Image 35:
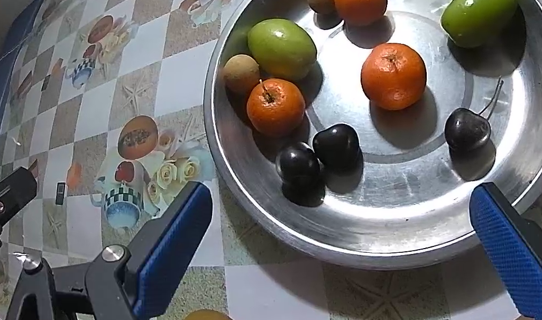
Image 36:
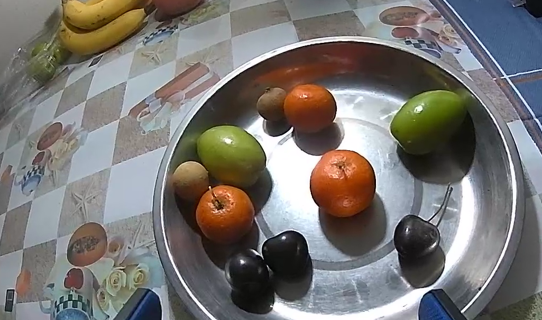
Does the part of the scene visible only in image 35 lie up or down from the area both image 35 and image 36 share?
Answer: down
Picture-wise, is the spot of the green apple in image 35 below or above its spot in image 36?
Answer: above
